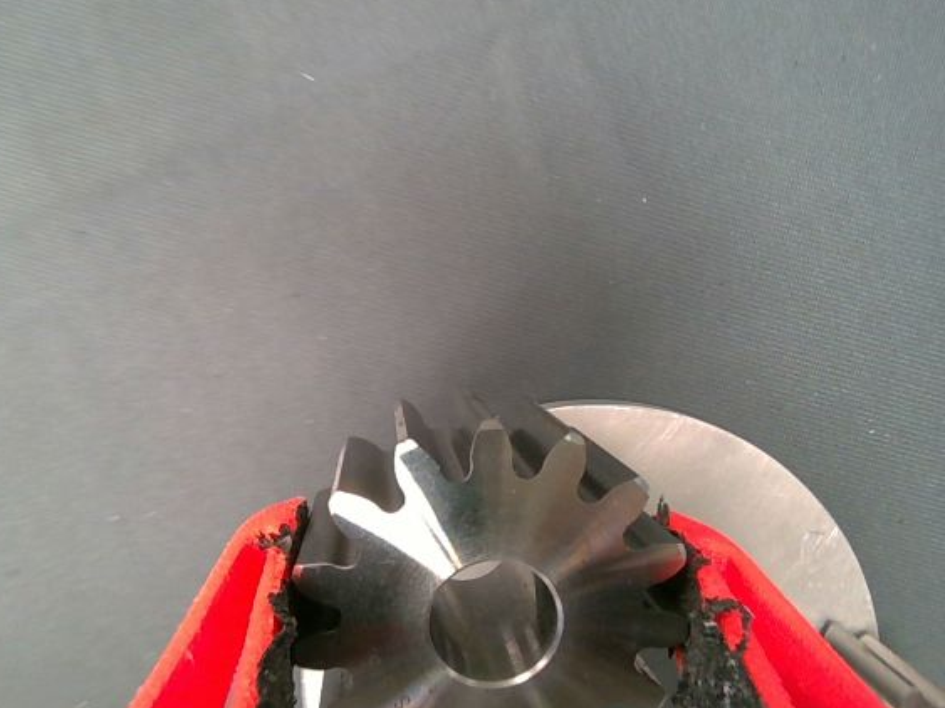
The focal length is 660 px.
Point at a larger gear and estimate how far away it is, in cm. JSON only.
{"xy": [487, 589], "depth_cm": 7.9}
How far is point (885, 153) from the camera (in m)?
0.151
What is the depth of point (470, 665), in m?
0.079
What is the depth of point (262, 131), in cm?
14.9
